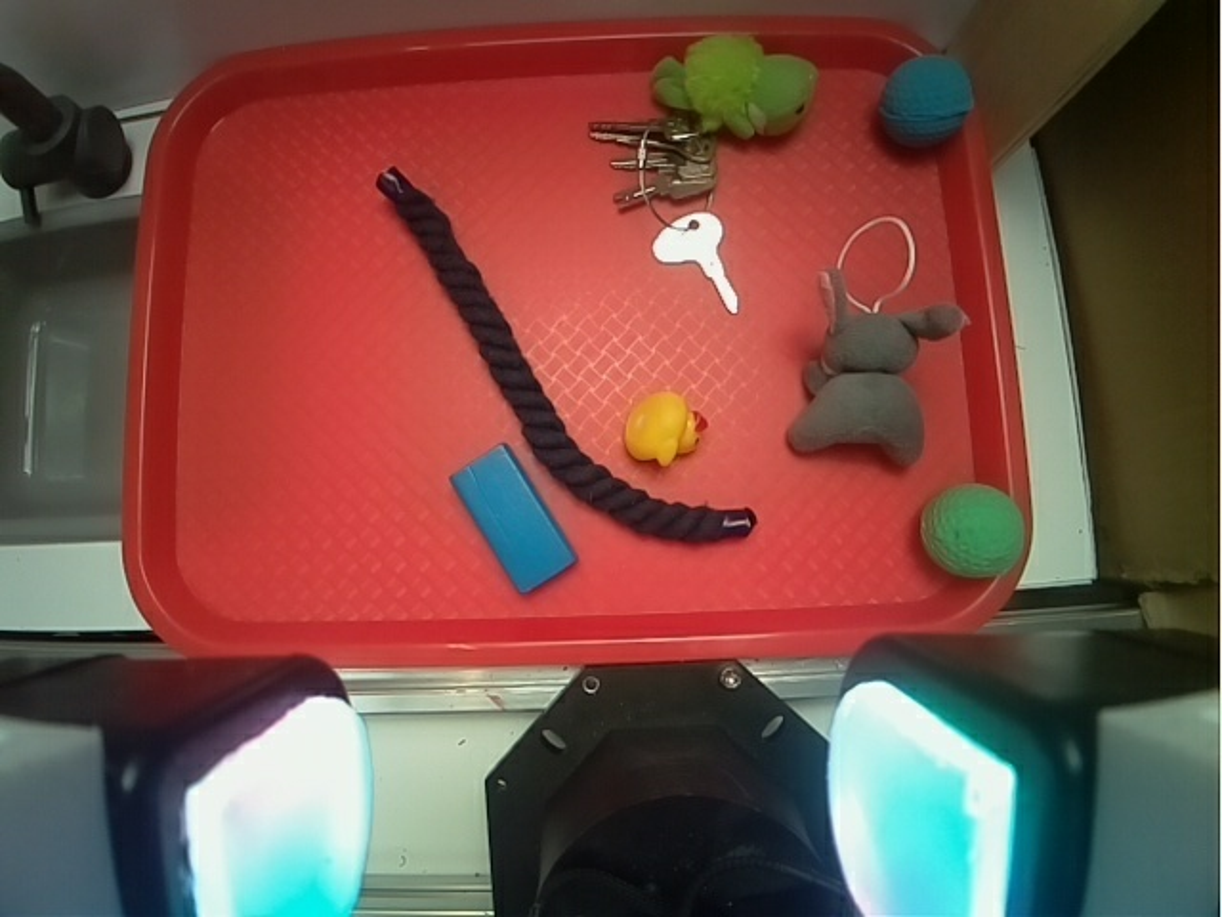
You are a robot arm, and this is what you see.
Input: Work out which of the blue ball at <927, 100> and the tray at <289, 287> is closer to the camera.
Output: the blue ball
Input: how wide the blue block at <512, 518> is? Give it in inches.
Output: 1.2 inches
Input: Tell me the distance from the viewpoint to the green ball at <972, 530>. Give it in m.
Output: 0.264 metres
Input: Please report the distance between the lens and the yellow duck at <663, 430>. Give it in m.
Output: 0.277 metres
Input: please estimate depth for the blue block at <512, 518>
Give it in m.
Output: 0.295 metres
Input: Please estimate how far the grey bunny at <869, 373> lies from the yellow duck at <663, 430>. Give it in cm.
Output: 9.1 centimetres
